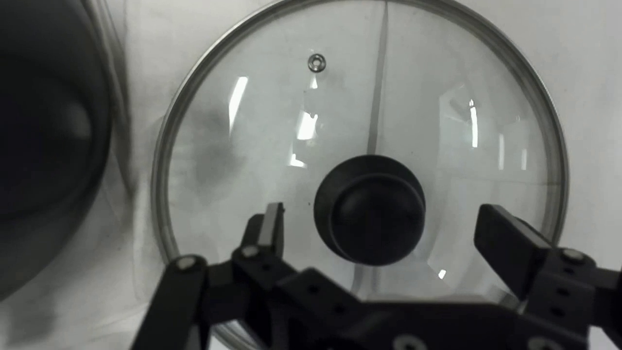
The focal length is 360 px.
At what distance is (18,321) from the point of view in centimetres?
23.8

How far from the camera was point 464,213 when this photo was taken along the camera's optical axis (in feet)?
0.719

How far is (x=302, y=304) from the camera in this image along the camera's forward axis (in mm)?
86

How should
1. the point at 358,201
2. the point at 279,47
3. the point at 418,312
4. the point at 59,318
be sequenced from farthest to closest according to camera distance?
the point at 59,318, the point at 279,47, the point at 358,201, the point at 418,312

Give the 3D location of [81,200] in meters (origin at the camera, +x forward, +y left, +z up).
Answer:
(0.213, 0.138, -0.014)

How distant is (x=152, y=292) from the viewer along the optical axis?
0.233 meters

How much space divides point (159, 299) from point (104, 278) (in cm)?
17.5

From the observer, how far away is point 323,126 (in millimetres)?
212

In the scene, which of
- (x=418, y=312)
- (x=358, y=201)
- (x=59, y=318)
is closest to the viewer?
(x=418, y=312)

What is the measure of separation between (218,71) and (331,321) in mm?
168

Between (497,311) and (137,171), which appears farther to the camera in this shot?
(137,171)

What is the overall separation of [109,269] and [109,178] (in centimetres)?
6.1

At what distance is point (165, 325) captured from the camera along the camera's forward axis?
0.277ft

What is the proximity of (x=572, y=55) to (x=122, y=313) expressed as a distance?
322mm

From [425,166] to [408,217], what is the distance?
0.046 meters

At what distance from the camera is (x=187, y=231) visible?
222mm

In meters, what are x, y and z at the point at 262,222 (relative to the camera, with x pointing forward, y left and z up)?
(0.140, 0.019, -0.018)

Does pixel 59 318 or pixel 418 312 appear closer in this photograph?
pixel 418 312

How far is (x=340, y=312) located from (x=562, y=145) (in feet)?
0.630

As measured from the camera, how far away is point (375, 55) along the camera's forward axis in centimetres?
20.6

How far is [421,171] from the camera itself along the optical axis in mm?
216

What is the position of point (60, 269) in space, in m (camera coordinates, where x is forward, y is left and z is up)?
(0.234, 0.164, -0.061)
